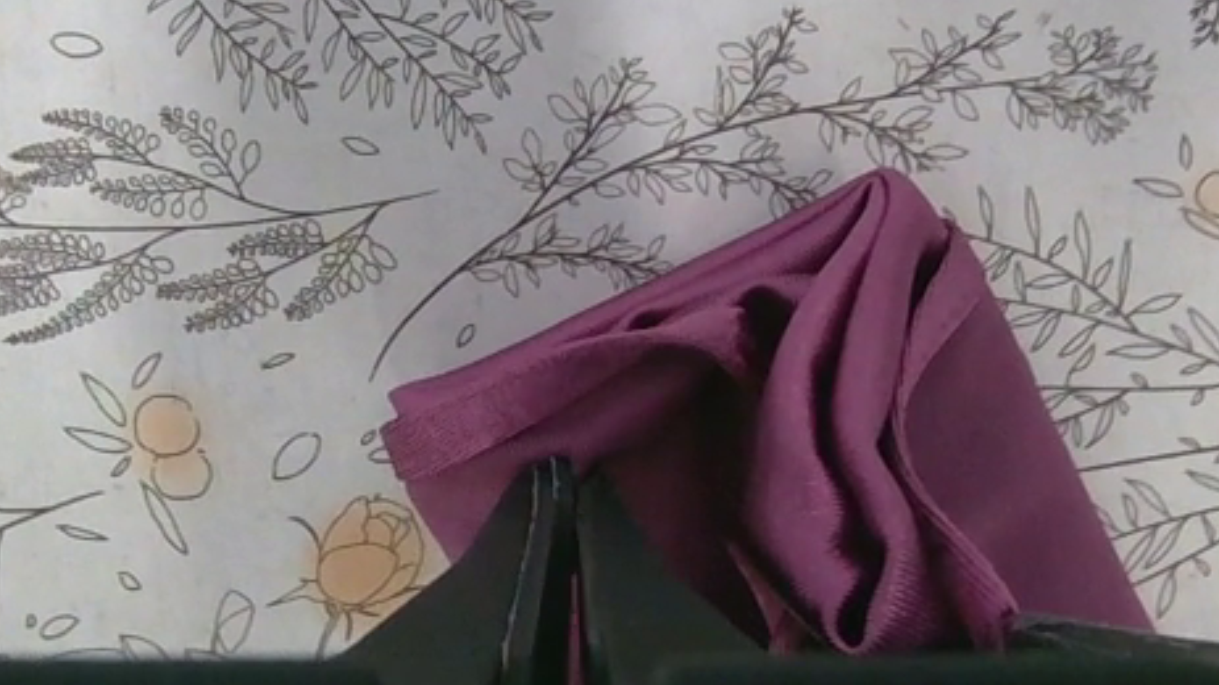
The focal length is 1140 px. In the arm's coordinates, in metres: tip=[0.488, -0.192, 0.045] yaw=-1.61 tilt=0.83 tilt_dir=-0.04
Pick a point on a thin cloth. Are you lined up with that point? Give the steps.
Thin cloth: at (791, 393)
Spot straight below the gripper: (569, 452)
Offset right in the image ≈ 0.029 m
Offset up in the image ≈ 0.012 m
Image right, in the arm's axes = (cos(yaw), sin(yaw)) = (cos(-1.61), sin(-1.61)) = (-0.039, -0.999)
Image up, in the arm's axes = (-sin(yaw), cos(yaw)) = (0.999, -0.039)
Move = offset right · image right + offset up · image up = 0.029 · (-0.039, -0.999) + 0.012 · (0.999, -0.039) = (0.011, -0.029) m
Goal = tip + move = (0.488, -0.192) + (0.011, -0.029) = (0.499, -0.221) m
Length of the move = √(0.011² + (-0.029)²) = 0.031 m
Lined up (within 0.02 m)? 0.031 ≥ 0.02, so no
